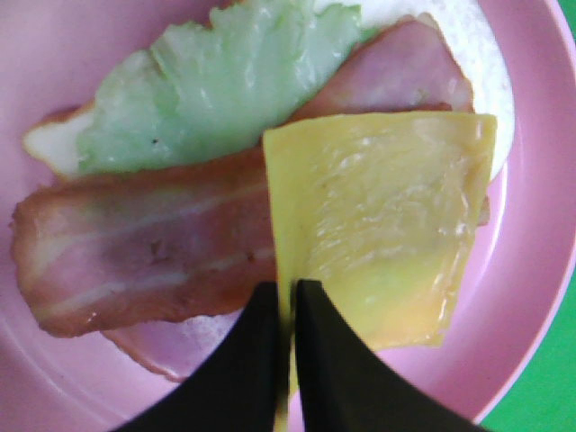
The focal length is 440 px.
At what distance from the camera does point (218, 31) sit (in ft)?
0.385

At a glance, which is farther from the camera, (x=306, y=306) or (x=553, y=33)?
(x=553, y=33)

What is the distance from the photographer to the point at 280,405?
0.344 feet

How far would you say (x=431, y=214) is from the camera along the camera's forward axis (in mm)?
135

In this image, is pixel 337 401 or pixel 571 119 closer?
pixel 337 401

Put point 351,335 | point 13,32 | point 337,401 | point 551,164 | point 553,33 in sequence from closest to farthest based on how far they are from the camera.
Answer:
point 337,401 → point 351,335 → point 13,32 → point 553,33 → point 551,164

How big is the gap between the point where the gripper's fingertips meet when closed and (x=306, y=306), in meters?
0.021

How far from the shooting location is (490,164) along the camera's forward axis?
0.449ft

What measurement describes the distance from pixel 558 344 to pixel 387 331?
0.122 m

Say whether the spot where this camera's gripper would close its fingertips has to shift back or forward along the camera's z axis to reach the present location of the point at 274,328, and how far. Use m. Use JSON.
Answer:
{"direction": "back", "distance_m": 0.026}

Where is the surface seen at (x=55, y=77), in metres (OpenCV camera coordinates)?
(-0.065, -0.033, 0.126)

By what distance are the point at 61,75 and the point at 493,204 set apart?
15.5cm

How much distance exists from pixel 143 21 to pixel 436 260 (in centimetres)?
11.4

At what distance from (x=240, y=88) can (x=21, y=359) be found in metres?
0.100

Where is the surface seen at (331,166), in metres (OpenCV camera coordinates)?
(0.013, -0.008, 0.123)

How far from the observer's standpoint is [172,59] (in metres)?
0.116

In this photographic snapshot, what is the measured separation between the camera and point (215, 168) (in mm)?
119

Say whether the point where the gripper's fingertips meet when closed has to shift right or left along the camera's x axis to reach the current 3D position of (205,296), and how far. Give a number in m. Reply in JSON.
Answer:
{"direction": "left", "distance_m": 0.023}

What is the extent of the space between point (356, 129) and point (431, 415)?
7.7cm

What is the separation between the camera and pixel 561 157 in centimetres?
15.9

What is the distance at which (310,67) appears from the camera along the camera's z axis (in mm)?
122

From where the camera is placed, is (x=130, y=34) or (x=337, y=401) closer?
(x=337, y=401)

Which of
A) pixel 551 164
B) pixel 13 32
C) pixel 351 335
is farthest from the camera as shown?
pixel 551 164

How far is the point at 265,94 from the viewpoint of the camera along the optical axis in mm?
121

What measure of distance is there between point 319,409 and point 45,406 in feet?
0.321

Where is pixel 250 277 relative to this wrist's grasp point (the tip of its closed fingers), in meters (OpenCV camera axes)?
(-0.010, -0.008, 0.007)

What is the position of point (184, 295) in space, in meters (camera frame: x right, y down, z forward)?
(-0.028, 0.028, 0.125)
